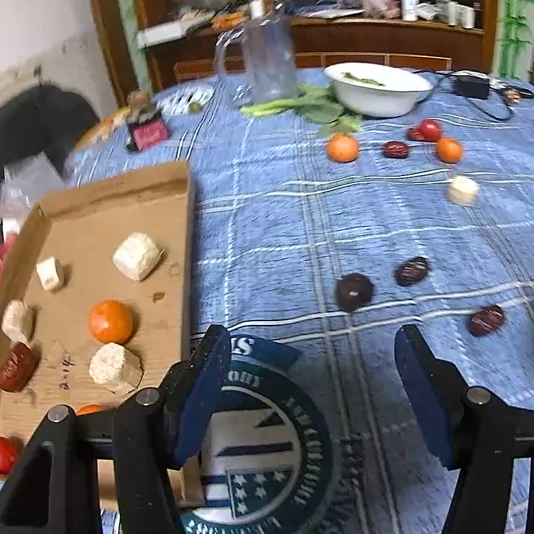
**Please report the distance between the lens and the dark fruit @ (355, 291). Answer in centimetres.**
Approx. 21.3 centimetres.

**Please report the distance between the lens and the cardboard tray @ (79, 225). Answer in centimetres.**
Approx. 29.9 centimetres.

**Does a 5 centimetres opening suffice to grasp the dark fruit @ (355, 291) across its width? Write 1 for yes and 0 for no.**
1

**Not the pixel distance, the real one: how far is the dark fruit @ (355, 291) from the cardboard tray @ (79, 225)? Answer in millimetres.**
Approx. 306 millimetres.

